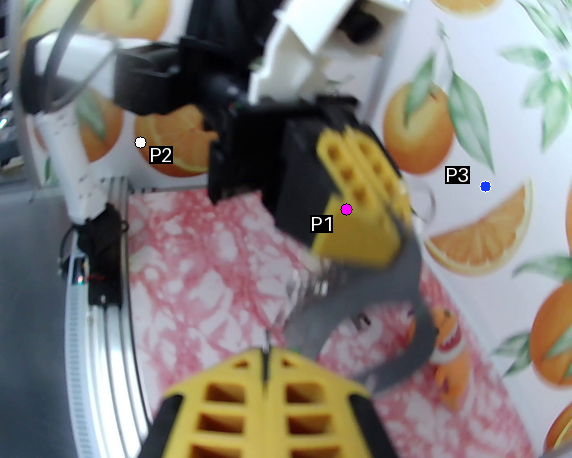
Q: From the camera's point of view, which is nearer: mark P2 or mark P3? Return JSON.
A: {"value": "mark P3"}
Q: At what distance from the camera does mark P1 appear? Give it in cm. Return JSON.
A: {"value_cm": 12.0}
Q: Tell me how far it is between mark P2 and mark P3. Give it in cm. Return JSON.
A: {"value_cm": 86.6}
